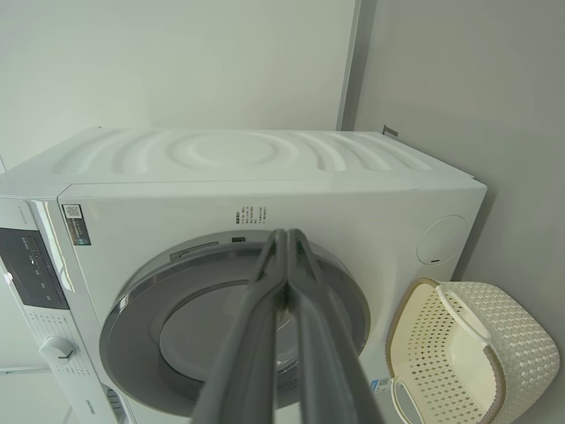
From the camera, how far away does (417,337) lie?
541 mm

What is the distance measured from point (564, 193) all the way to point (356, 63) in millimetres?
694

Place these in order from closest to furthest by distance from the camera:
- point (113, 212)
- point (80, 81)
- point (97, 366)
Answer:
1. point (113, 212)
2. point (97, 366)
3. point (80, 81)

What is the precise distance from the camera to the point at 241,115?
936 millimetres

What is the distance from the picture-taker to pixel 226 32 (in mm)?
842

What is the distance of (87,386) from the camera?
501 mm

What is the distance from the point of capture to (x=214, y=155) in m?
0.547

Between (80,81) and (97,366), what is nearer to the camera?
(97,366)

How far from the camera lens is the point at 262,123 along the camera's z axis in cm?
95.3

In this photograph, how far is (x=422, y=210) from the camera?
0.459 meters

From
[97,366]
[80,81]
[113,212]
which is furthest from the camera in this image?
[80,81]

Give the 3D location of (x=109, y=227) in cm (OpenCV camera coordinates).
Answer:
(-23.9, 2.1, 39.1)

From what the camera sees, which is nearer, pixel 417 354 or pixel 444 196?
pixel 444 196

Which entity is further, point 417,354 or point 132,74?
point 132,74

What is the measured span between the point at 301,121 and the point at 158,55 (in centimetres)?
45.8

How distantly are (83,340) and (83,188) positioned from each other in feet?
0.876

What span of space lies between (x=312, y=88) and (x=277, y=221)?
0.644 m

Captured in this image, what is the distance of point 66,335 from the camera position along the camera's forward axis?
452mm

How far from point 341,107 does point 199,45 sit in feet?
1.519

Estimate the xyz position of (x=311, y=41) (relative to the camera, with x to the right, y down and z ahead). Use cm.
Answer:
(8.2, -49.8, 87.8)

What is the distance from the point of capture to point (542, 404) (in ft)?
1.334

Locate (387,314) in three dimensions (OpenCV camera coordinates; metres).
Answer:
(0.199, 0.194, 0.537)

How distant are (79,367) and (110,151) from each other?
40.2 centimetres
